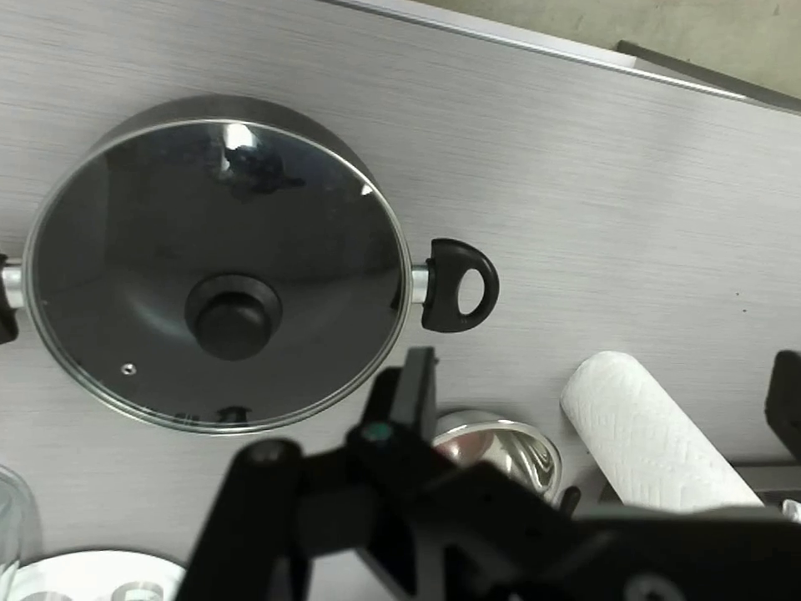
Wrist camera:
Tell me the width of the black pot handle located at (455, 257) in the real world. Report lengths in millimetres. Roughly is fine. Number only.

55

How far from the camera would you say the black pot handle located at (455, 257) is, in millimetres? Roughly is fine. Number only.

468

